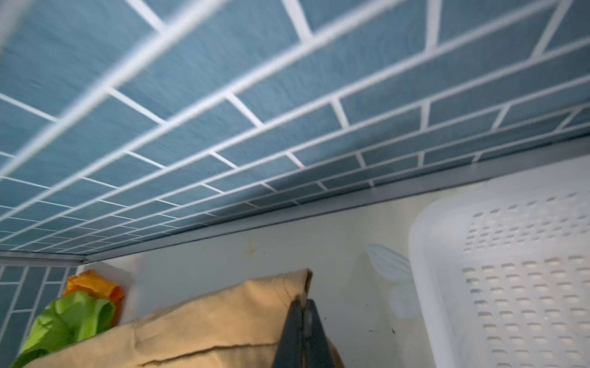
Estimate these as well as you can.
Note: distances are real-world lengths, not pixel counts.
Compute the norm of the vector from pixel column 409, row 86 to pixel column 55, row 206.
The Euclidean distance from pixel column 409, row 86 to pixel column 55, row 206 measures 0.461 metres.
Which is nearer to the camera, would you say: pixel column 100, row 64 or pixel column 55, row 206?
From the camera's viewpoint, the closer of pixel column 100, row 64 and pixel column 55, row 206 is pixel column 100, row 64.
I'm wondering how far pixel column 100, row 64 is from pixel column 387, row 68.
The straight-line distance between pixel column 387, row 68 and pixel column 100, row 64 is 0.167 metres.
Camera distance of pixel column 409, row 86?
The range from the camera to pixel column 409, row 86 is 0.141 metres.
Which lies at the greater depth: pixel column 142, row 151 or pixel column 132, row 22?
Comparing how far pixel column 142, row 151 and pixel column 132, row 22 are from the camera, the farther is pixel column 142, row 151.
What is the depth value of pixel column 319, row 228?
Pixel column 319, row 228 lies at roughly 0.308 metres from the camera.
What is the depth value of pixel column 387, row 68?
Looking through the camera, pixel column 387, row 68 is about 0.128 metres away.
